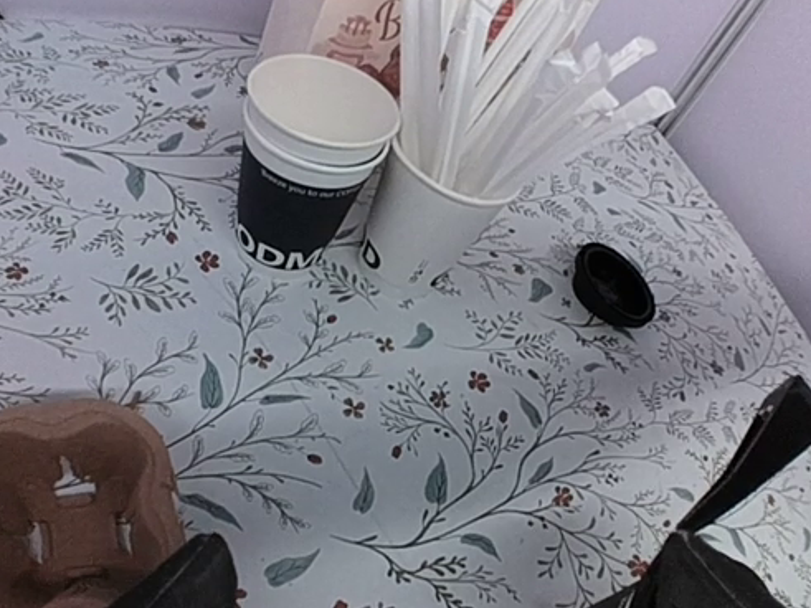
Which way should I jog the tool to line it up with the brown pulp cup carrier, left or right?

left

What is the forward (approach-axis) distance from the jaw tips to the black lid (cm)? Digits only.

39.2

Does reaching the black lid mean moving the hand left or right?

right

